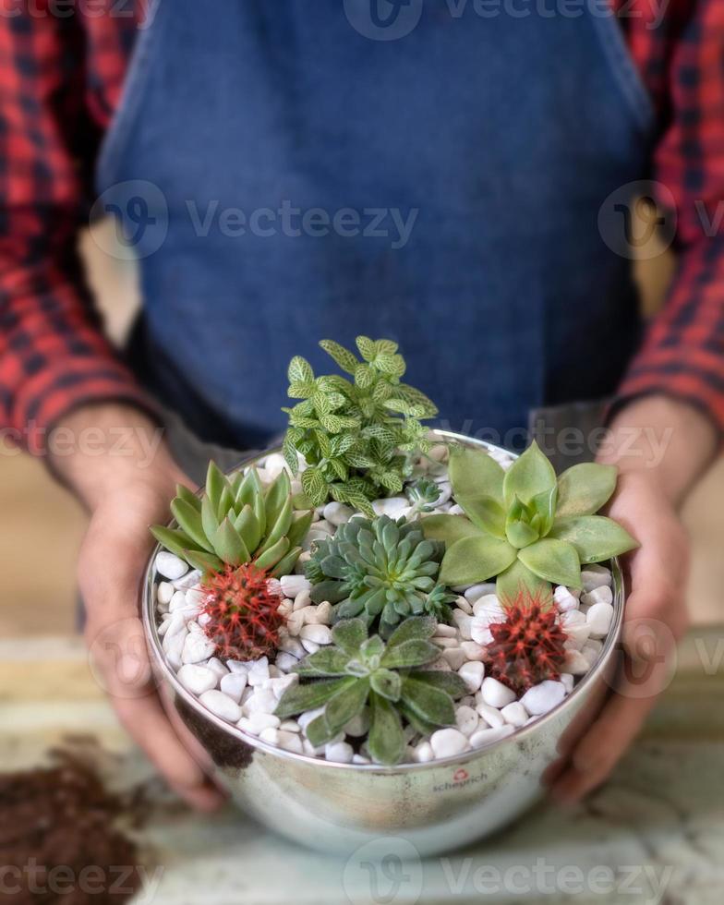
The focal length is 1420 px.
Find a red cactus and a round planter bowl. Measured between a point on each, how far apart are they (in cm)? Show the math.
Red cactus: pixel (526, 644), depth: about 66.3 cm
Round planter bowl: pixel (381, 789), depth: about 64.5 cm
Gap across the image: about 9.3 cm
Depth gap = 66.3 - 64.5 = 1.8 cm
Straight-line distance = sqrt(gap across the image^2 + depth gap^2) = sqrt(9.3^2 + 1.8^2) = 9.5 cm
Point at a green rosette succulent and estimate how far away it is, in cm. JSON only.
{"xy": [524, 523], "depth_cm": 71.7}
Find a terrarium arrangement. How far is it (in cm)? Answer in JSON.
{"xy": [384, 577], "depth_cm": 70.1}
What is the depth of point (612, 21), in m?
0.91
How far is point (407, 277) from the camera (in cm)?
92.6
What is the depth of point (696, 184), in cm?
99.1
